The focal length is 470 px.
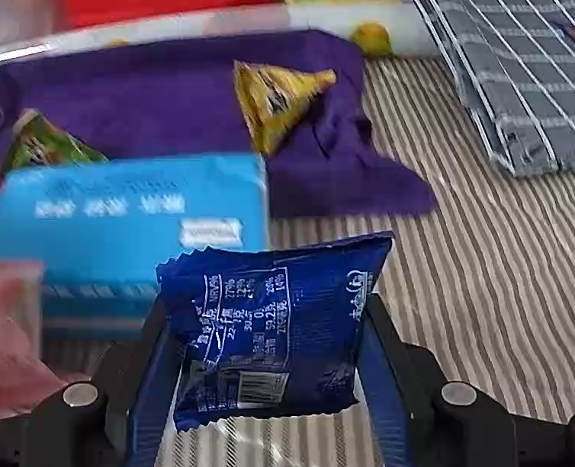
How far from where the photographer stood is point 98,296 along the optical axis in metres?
0.199

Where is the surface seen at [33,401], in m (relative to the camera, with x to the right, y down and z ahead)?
(-0.115, 0.080, 0.184)

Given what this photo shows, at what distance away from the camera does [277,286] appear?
10.2 cm

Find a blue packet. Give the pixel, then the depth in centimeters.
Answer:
(267, 327), 10.5 centimeters

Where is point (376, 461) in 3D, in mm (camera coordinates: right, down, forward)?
(40, 103, 190)

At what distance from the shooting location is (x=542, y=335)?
23.0 centimetres

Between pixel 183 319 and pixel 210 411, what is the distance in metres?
0.036

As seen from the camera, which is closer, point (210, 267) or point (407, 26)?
point (210, 267)

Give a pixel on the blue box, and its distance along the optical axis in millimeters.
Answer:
(131, 222), 211 millimeters

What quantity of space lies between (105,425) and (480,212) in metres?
0.277

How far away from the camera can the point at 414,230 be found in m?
0.287

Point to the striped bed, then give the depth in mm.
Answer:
(543, 267), 261 mm

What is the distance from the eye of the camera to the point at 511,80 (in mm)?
332

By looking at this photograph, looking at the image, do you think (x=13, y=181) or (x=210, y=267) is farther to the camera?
(x=13, y=181)

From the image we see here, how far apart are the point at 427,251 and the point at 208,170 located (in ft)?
0.452

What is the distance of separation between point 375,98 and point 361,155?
0.139 metres

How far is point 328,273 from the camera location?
103mm

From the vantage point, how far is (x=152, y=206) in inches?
8.53

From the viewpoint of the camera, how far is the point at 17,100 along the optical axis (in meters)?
0.401

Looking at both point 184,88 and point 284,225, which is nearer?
point 284,225
